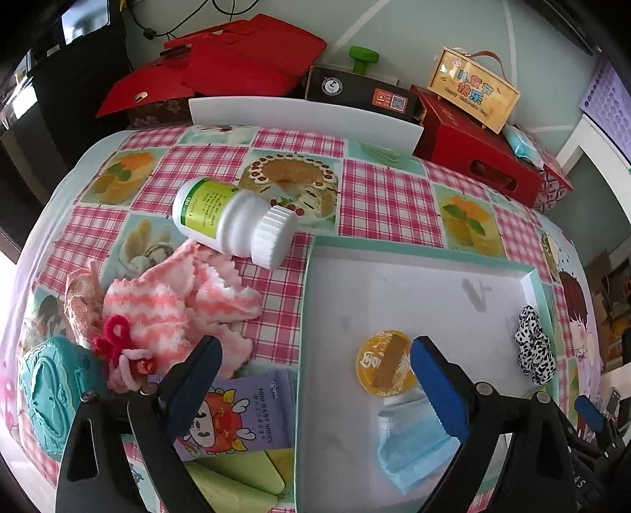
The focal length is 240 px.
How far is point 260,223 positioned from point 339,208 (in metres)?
0.109

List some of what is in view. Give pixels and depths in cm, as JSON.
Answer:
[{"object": "blue face mask", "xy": [414, 442], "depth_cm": 13.1}, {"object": "round yellow sachet", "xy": [384, 362], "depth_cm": 16.2}, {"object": "wipes pack", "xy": [236, 414], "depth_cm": 13.1}, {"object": "tray", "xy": [306, 316], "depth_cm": 17.8}, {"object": "white bottle", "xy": [233, 224], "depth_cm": 16.9}]

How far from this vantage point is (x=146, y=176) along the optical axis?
0.810ft

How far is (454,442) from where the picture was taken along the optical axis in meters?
0.125

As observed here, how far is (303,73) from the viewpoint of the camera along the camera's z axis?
287mm

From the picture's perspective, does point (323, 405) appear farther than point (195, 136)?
No

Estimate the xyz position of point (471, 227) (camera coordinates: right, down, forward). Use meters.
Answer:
(0.207, -0.059, 0.269)

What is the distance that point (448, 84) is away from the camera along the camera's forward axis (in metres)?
0.365

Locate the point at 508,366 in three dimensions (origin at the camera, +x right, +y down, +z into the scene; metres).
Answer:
(0.211, 0.102, 0.185)

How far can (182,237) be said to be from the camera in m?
0.218

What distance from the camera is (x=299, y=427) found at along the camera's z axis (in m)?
0.140

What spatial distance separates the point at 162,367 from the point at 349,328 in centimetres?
14.3

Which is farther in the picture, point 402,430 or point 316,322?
point 316,322

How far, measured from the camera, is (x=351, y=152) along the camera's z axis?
297mm

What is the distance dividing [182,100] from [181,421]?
2.047 ft

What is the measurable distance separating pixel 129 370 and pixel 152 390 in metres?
0.071

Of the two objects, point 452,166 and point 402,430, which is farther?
point 452,166

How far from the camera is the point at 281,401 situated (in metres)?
0.153
